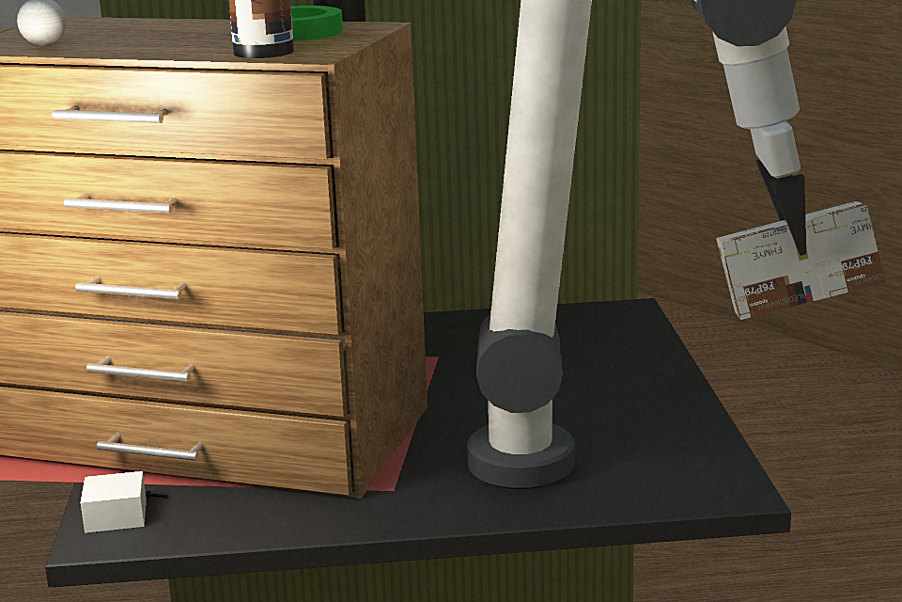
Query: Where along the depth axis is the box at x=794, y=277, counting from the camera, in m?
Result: ~1.65 metres.
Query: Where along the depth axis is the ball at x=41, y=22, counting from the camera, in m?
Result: ~1.67 metres.
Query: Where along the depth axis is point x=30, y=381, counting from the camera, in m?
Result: ~1.78 metres.
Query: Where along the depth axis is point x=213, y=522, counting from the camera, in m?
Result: ~1.67 metres.
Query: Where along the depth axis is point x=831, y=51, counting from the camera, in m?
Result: ~4.09 metres.
